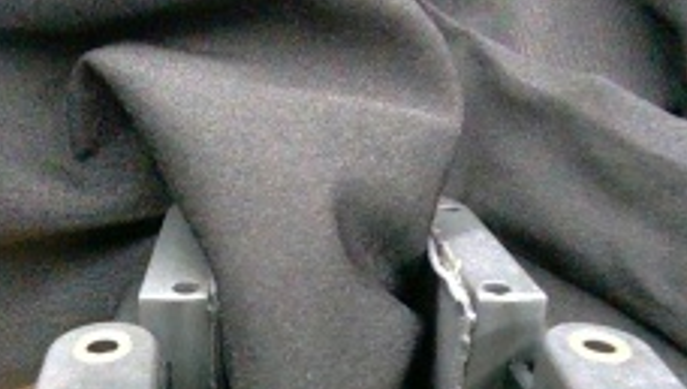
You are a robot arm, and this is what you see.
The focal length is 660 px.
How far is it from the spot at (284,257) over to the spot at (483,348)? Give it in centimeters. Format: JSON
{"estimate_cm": 2.8}
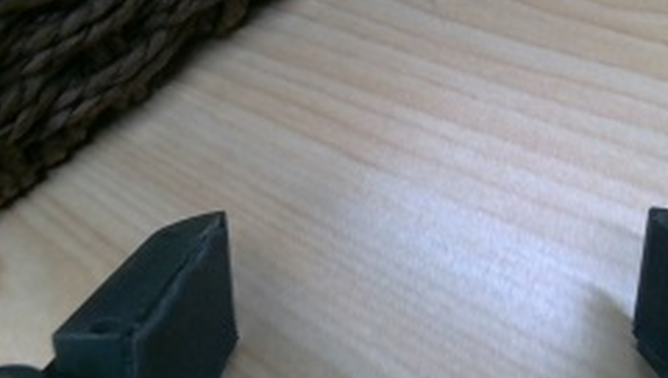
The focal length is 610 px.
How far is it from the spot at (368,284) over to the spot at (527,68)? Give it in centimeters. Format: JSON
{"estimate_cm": 6.5}
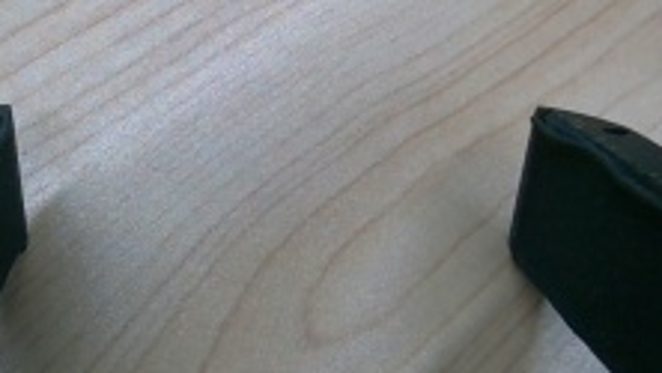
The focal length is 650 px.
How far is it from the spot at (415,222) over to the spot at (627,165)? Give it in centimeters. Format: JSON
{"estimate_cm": 4.0}
